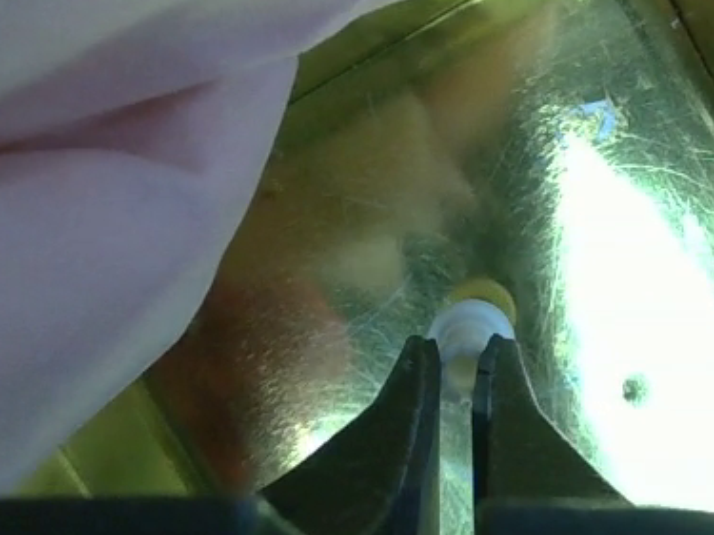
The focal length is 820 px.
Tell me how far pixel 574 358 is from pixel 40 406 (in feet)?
0.362

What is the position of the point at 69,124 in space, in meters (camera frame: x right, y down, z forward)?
(-0.035, -0.018, 0.108)

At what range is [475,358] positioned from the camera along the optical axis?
0.131 meters

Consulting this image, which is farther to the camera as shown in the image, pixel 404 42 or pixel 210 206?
pixel 404 42

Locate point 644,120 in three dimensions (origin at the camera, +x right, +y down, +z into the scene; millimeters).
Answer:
(62, -31, 167)

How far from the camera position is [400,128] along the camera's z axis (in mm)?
179

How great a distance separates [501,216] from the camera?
0.177m

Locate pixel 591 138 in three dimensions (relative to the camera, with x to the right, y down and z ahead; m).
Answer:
(0.051, -0.028, 0.170)

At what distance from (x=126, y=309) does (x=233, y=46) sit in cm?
3.7

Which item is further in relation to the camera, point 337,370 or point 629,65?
point 337,370

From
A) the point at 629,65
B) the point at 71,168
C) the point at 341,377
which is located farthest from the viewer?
the point at 341,377

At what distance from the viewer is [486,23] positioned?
172 mm

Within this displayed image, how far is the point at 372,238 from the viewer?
0.601 feet

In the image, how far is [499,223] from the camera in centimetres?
17.7

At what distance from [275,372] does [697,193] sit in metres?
0.102

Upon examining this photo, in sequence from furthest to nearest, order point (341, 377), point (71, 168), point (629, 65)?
1. point (341, 377)
2. point (629, 65)
3. point (71, 168)

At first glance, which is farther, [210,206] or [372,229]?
[372,229]

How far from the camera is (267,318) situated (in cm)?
19.1

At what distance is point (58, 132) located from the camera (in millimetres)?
108

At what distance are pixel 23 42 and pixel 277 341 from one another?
0.369 feet

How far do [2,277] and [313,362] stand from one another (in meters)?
0.097

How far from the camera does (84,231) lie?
0.106m
